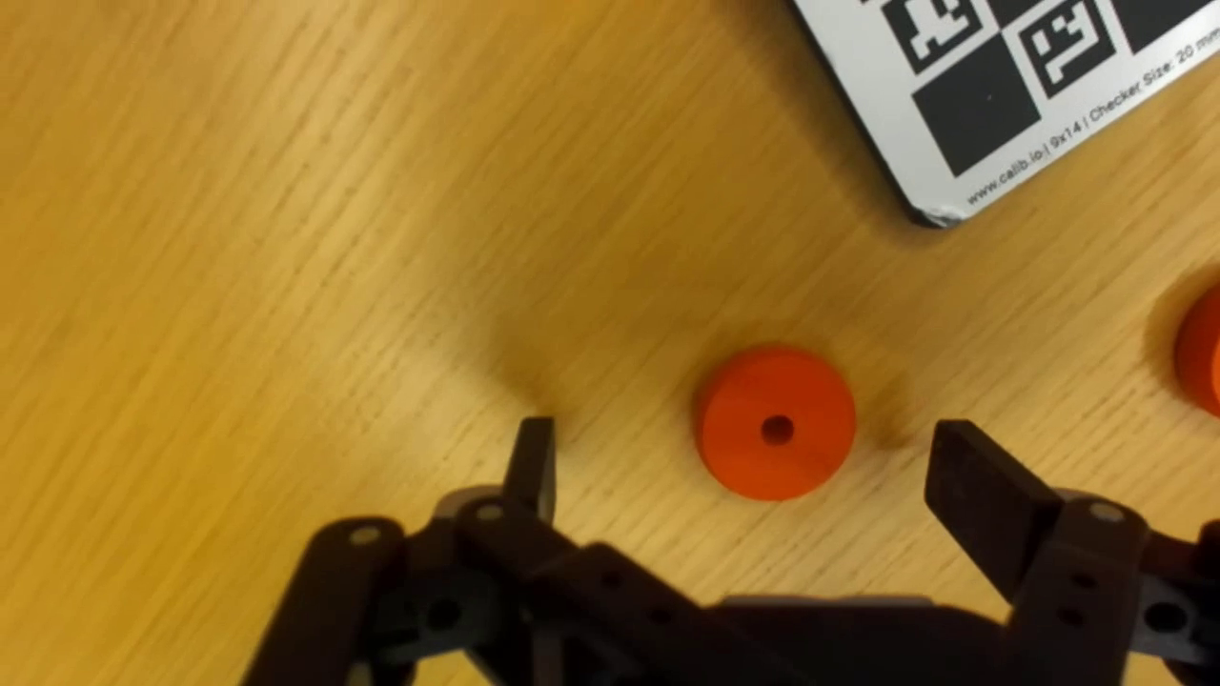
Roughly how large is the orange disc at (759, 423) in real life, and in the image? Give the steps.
Physical span ≈ 3.5 cm
Opposite edges: (697, 423), (855, 423)
Span in pixels = 855 - 697 = 158 px
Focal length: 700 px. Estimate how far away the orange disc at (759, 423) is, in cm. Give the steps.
Distance from the camera = focal length · physical span / span in pixels = 700 · 3.5 / 158 = 15.5 cm
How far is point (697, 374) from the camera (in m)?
0.163
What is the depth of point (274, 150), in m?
0.149
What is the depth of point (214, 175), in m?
0.151
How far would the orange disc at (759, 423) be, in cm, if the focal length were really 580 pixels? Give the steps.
Distance from the camera = focal length · physical span / span in pixels = 580 · 3.5 / 158 = 12.8 cm
